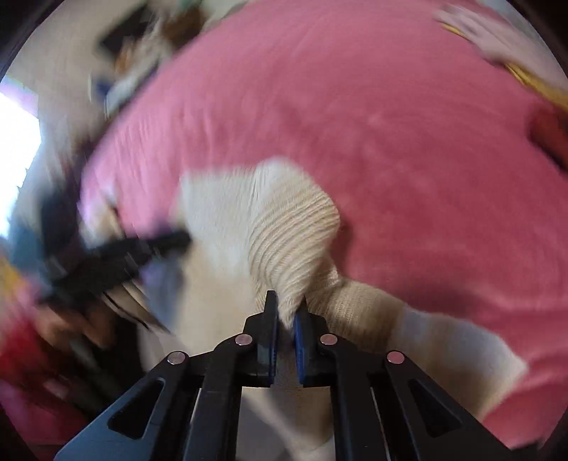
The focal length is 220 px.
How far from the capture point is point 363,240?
0.154 m

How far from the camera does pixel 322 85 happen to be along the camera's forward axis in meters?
0.219

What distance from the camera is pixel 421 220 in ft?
0.471

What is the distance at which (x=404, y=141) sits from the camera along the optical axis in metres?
0.167

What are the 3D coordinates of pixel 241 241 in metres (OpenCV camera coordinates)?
(-0.034, 0.002, 0.177)

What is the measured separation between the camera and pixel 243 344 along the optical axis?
77mm

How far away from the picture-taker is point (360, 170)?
0.172 metres

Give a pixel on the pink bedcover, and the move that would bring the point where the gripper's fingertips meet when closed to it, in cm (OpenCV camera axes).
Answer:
(390, 124), offset (10.3, -14.8, 4.6)

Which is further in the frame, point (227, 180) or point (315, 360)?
point (227, 180)

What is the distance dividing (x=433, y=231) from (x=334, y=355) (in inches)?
4.88

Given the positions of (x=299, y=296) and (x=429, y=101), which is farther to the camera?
(x=429, y=101)

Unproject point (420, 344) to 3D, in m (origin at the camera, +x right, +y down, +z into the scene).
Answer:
(0.086, 0.067, 0.109)

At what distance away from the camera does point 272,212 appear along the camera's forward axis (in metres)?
0.155

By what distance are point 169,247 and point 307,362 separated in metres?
0.169

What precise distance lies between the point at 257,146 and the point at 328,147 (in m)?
0.077

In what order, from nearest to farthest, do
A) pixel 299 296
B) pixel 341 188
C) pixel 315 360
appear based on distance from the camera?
pixel 315 360
pixel 299 296
pixel 341 188

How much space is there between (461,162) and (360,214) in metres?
0.119

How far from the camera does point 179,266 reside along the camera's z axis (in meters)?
0.204
